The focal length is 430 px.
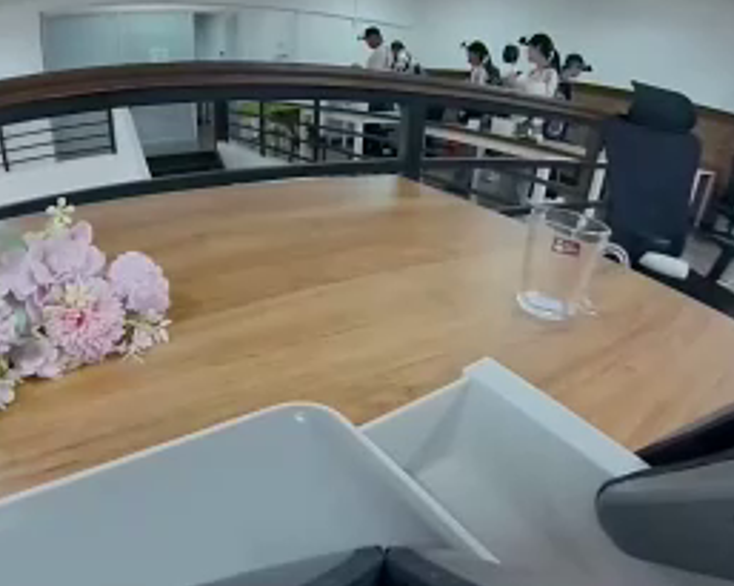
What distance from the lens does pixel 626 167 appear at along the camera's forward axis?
61.43 inches

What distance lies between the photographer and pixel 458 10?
20.077ft

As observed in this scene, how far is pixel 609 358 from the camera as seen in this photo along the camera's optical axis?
0.36 metres

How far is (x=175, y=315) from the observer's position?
37.0cm

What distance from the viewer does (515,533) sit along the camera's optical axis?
16.6cm

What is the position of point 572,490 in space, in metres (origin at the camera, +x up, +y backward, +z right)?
(-0.078, -0.152, 0.083)

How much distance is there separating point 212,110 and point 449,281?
6.19 m

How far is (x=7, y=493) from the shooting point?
7.30 inches

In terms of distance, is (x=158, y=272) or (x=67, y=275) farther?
(x=158, y=272)

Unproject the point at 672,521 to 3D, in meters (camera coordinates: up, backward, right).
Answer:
(-0.066, -0.100, 0.091)

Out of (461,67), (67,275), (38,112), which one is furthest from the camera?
(461,67)

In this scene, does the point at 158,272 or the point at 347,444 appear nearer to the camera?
the point at 347,444

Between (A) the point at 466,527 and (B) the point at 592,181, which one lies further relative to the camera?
(B) the point at 592,181

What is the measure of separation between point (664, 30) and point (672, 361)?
633.7cm

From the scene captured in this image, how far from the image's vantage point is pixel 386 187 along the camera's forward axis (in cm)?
90.4

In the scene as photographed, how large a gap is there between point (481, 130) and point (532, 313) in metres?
2.91

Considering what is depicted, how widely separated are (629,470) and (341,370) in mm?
215

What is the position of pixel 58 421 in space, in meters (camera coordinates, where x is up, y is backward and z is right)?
(-0.079, -0.239, -0.202)

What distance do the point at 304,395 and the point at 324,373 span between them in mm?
29

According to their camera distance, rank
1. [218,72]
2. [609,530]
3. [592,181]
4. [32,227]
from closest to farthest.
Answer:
[609,530] < [32,227] < [218,72] < [592,181]

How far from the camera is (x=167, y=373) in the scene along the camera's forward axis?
296 mm

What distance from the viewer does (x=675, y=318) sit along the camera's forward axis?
459 millimetres

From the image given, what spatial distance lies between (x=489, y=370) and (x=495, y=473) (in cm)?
4.9
